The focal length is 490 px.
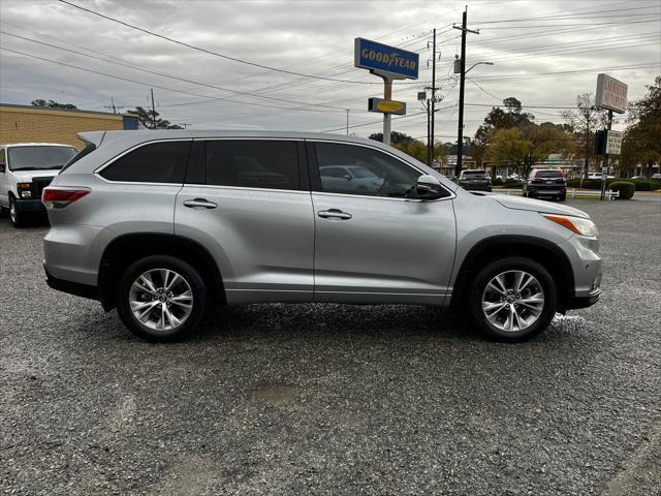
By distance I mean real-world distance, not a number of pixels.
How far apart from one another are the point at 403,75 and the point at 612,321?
18.2 m

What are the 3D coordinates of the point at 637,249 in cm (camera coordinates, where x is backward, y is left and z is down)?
(-981, -614, 3)

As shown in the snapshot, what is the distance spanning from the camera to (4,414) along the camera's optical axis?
309 cm

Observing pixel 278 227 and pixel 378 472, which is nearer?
pixel 378 472

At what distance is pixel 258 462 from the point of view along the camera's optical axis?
2635 mm

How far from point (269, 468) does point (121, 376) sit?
1.64 metres

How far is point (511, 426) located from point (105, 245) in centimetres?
333

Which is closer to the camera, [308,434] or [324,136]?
[308,434]

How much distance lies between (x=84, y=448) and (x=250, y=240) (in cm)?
192

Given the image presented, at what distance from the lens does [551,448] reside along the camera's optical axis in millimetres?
2770

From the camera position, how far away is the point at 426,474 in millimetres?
2539

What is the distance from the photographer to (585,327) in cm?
490

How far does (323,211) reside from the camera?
160 inches

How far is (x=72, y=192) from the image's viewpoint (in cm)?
409

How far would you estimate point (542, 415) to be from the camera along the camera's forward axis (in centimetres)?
312

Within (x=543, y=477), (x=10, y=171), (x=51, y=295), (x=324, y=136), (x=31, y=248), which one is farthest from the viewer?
(x=10, y=171)

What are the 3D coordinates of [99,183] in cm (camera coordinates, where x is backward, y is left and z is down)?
(-412, 194, -54)

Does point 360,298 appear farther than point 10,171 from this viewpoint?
No

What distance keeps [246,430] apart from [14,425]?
4.60 ft

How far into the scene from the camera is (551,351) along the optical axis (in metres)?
4.20

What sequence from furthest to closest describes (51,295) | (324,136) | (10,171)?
(10,171), (51,295), (324,136)

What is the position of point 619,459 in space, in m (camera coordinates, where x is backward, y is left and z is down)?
(-2.68, -1.57, 1.15)

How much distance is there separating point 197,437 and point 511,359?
2.53 meters
